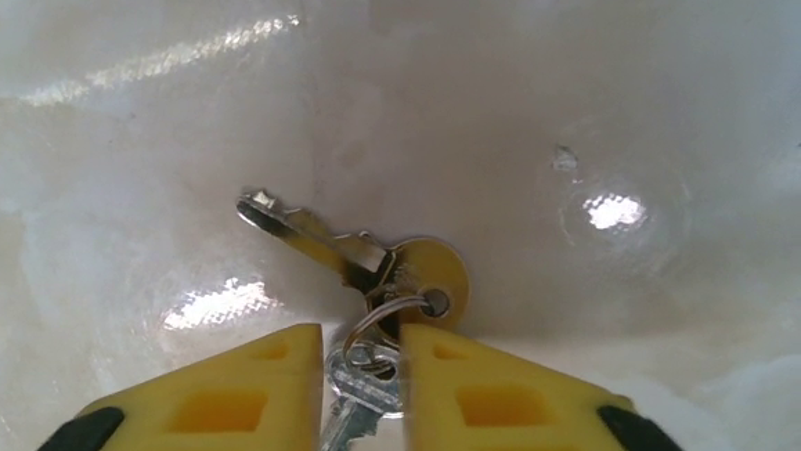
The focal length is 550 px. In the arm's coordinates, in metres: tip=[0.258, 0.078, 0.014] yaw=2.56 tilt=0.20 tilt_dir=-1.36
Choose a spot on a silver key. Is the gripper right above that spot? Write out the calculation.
Silver key: at (368, 399)
Where the gripper would land: (366, 330)
Gap right in the picture ≈ 0.001 m
Gap up in the picture ≈ -0.016 m
Picture right, in the arm's axes = (cos(yaw), sin(yaw)) = (cos(2.56), sin(2.56)) = (-0.836, 0.549)
Picture up, in the arm's axes = (-sin(yaw), cos(yaw)) = (-0.549, -0.836)
Move = gap right * picture right + gap up * picture up = 0.001 * (-0.836, 0.549) + (-0.016) * (-0.549, -0.836) = (0.008, 0.014) m
Goal = tip + move = (0.258, 0.078) + (0.008, 0.014) = (0.266, 0.092) m
Length of the move = sqrt(0.008^2 + 0.014^2) = 0.016 m
Lined up (within 0.02 m)? 0.016 < 0.02, so yes
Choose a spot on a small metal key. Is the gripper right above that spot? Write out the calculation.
Small metal key: at (421, 264)
Where the gripper would land: (366, 330)
Gap right in the picture ≈ 0.010 m
Gap up in the picture ≈ 0.014 m
Picture right, in the arm's axes = (cos(yaw), sin(yaw)) = (cos(2.56), sin(2.56)) = (-0.836, 0.549)
Picture up, in the arm's axes = (-sin(yaw), cos(yaw)) = (-0.549, -0.836)
Move = gap right * picture right + gap up * picture up = 0.010 * (-0.836, 0.549) + 0.014 * (-0.549, -0.836) = (-0.016, -0.006) m
Goal = tip + move = (0.258, 0.078) + (-0.016, -0.006) = (0.242, 0.072) m
Length of the move = sqrt((-0.016)^2 + (-0.006)^2) = 0.017 m
Lined up (within 0.02 m)? 0.017 < 0.02, so yes
